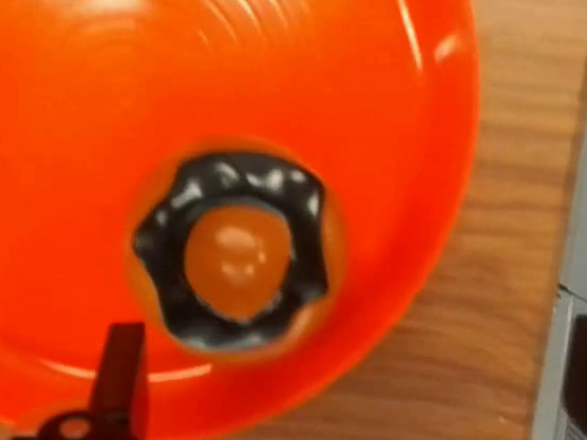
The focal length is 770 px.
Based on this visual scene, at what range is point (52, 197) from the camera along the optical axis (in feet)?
0.71

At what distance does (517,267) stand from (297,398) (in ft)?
0.24

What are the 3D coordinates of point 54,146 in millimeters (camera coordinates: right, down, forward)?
(-68, -21, 217)

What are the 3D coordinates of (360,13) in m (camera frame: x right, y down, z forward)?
(0.018, -0.056, 0.217)

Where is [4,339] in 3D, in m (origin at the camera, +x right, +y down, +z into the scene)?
(-0.085, 0.035, 0.220)

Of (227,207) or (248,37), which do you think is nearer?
(227,207)

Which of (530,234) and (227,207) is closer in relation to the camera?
(227,207)

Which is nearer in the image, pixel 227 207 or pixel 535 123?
pixel 227 207

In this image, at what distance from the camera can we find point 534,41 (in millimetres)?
220

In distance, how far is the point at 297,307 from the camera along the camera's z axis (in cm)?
19.6

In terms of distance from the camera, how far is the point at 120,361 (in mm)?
133

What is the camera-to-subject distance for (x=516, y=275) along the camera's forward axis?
0.23 metres

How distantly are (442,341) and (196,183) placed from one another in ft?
0.29

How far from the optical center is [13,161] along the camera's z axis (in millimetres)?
216

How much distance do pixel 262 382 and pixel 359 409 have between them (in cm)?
3.2

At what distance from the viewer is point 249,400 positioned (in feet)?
0.72

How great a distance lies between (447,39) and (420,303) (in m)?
0.07

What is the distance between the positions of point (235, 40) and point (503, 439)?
140 millimetres

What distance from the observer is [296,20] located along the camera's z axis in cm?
21.7

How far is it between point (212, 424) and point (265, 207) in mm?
67

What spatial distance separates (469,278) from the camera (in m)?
0.23
